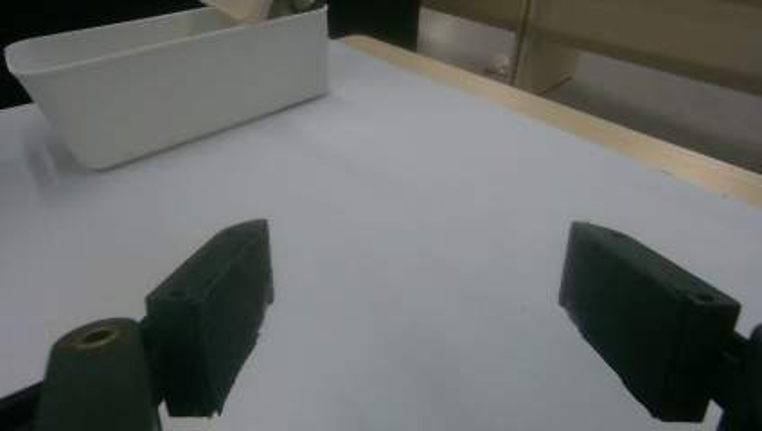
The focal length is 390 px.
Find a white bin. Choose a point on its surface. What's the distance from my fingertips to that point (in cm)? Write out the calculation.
Where the fingertips would meet: at (411, 238), depth ≈ 11.2 cm
White bin: at (141, 85), depth ≈ 33.0 cm
Ahead = object depth - fingertip depth = 33.0 - 11.2 = 21.8 cm
Right of the fingertips ≈ -21.2 cm
Down from the fingertips ≈ -11.7 cm
Distance = √(ahead² + right² + down²) = √(21.8² + (-21.2)² + (-11.7)²) = 32.6 cm
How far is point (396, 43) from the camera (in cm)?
138.1
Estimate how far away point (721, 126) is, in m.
1.713
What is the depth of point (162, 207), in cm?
31.1
